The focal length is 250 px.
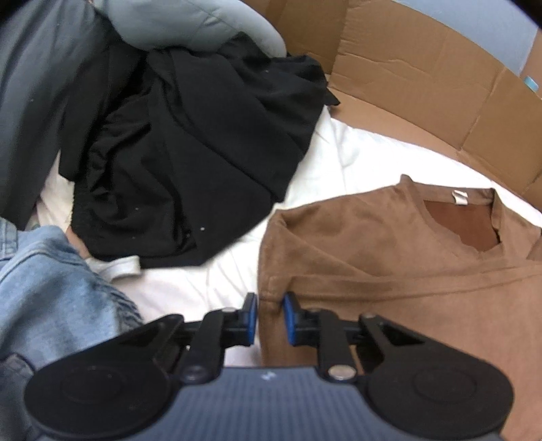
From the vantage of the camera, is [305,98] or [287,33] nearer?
[305,98]

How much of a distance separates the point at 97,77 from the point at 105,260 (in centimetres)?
17.8

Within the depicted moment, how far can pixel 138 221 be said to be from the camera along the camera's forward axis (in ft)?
0.597

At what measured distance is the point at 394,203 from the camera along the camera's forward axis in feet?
0.728

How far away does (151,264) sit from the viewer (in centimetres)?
17.2

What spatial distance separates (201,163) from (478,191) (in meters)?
0.355

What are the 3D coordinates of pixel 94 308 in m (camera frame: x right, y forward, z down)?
(-0.091, 0.105, 0.037)

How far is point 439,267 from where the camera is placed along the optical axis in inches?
7.66

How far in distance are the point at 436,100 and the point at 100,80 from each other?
49.5cm

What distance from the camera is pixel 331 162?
0.233 m

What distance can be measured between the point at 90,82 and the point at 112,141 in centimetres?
8.1

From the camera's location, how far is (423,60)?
28.1 centimetres

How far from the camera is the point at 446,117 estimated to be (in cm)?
33.7

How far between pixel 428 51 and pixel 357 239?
1.201 ft

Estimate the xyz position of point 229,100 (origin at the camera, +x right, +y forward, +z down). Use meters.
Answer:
(-0.031, 0.179, -0.109)

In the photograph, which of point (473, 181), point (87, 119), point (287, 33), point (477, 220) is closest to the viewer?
point (87, 119)

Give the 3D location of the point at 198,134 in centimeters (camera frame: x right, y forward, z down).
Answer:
(-5.4, 18.0, -8.0)

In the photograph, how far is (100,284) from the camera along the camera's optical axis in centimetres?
11.9

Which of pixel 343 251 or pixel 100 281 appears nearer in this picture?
pixel 100 281

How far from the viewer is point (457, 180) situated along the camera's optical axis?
28.2 cm

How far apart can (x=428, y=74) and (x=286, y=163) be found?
13.68 inches

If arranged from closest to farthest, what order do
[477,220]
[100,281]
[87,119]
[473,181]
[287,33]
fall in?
[100,281], [87,119], [477,220], [473,181], [287,33]

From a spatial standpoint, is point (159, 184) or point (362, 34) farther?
point (362, 34)
